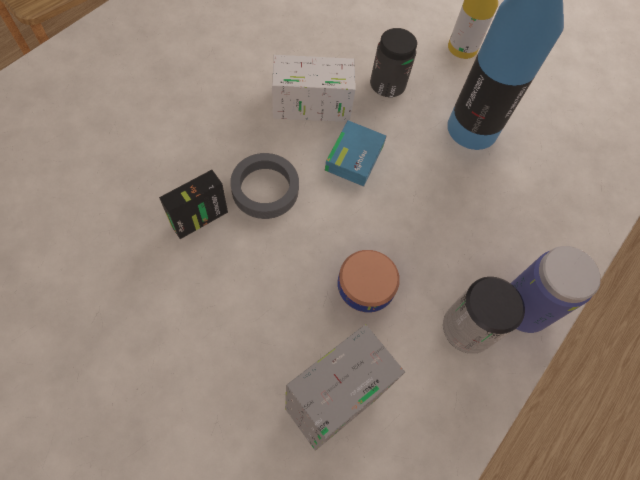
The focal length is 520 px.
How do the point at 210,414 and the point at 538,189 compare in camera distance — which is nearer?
the point at 210,414

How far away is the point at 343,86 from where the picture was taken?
2.661ft

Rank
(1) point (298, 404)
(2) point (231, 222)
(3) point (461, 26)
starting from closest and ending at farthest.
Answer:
1. (1) point (298, 404)
2. (2) point (231, 222)
3. (3) point (461, 26)

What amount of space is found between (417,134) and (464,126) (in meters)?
0.079

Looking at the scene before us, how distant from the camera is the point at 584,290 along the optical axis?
2.036ft

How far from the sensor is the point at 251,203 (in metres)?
0.775

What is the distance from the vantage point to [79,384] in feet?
2.205

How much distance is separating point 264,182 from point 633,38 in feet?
2.570

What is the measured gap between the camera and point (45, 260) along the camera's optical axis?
74.1cm

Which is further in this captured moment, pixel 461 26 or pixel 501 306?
pixel 461 26

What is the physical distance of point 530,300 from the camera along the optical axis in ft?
2.187

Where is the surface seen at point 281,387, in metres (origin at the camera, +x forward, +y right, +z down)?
(0.687, -0.051, 0.194)

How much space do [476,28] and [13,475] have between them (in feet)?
3.104

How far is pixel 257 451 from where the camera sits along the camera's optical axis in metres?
0.651

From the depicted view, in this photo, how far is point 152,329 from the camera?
0.709 meters

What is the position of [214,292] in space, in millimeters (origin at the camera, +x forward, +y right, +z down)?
(737, -149, 74)

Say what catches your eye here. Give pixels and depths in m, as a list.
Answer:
- box (340, 386): 0.521 m
- can (483, 315): 0.632 m
- jar (556, 286): 0.620 m

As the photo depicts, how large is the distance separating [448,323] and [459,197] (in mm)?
224
